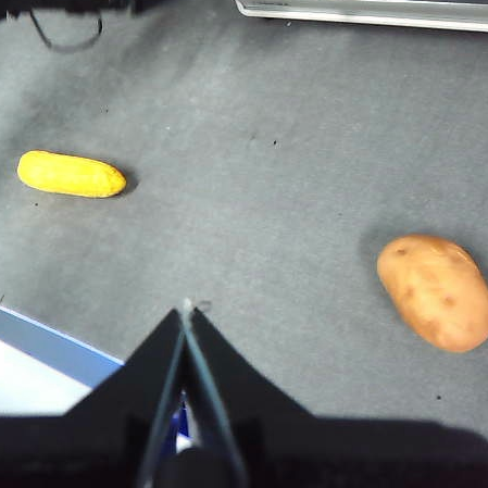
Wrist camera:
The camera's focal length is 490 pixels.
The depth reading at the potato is 13in.
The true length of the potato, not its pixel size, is 4in.
